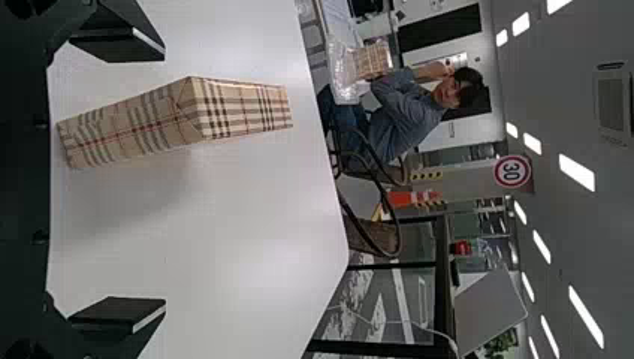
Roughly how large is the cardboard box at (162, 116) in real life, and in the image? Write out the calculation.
Actual span ≈ 14.1 cm
Opposite edges: (62, 137), (286, 92)
Apparent span = √((286 - 62)² + (137 - 92)²) = 228 px
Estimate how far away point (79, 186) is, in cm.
20.2
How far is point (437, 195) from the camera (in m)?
4.819
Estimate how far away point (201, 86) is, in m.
0.156
